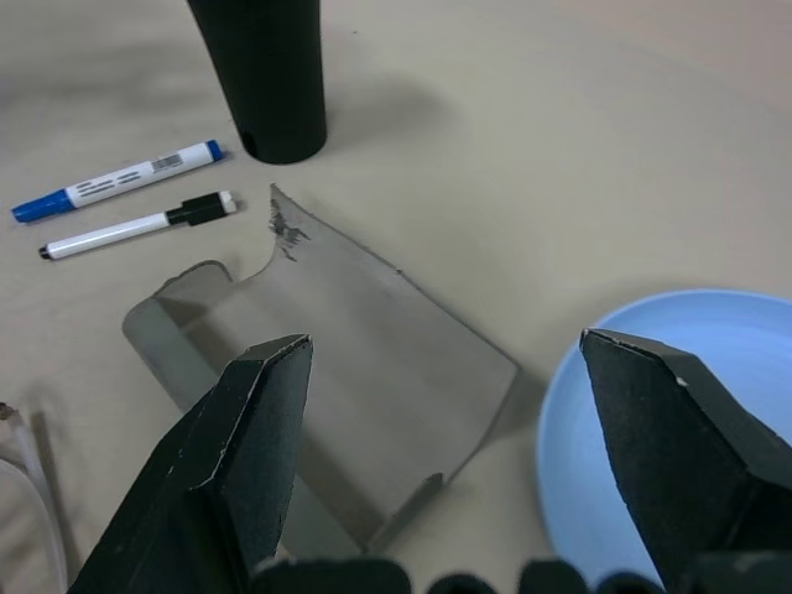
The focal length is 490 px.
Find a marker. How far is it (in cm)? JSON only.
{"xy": [210, 207], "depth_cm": 29.1}
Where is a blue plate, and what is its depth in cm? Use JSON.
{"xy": [738, 331], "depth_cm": 24.0}
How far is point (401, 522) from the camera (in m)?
0.192
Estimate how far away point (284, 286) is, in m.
0.268
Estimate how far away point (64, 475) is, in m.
0.220
